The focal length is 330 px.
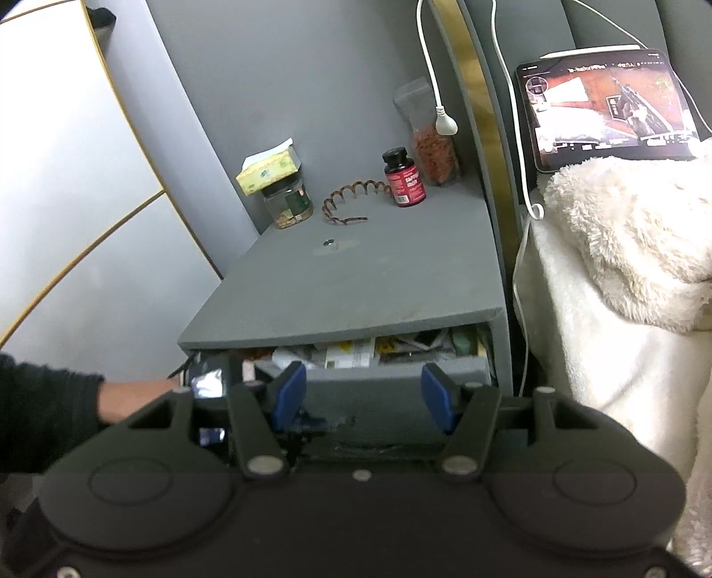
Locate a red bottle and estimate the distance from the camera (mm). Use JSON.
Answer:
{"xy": [404, 178], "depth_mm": 503}

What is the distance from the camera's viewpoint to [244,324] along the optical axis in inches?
17.96

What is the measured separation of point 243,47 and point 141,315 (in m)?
0.577

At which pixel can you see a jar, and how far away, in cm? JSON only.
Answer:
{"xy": [287, 205], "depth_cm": 66.4}

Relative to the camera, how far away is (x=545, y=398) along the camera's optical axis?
73mm

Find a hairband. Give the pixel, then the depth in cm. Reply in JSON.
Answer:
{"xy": [356, 205], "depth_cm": 63.2}

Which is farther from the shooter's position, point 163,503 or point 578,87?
point 578,87

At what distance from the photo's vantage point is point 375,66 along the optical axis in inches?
19.10

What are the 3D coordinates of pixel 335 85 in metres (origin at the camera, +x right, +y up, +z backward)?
(-0.056, 0.389, -0.527)

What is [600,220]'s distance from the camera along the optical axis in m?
0.257

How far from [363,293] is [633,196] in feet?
1.088

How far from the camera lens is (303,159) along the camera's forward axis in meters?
0.652

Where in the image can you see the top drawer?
[392, 378]

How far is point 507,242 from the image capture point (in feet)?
1.520

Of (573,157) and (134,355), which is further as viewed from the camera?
(134,355)

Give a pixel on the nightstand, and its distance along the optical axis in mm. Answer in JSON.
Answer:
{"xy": [356, 285], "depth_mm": 425}

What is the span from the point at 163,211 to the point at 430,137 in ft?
1.798

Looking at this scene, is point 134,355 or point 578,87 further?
point 134,355

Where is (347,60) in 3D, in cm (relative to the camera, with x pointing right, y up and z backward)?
(-3.1, 42.2, -48.8)

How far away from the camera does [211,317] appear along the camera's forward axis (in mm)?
509

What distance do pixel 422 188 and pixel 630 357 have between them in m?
0.411

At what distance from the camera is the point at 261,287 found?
51.9 cm
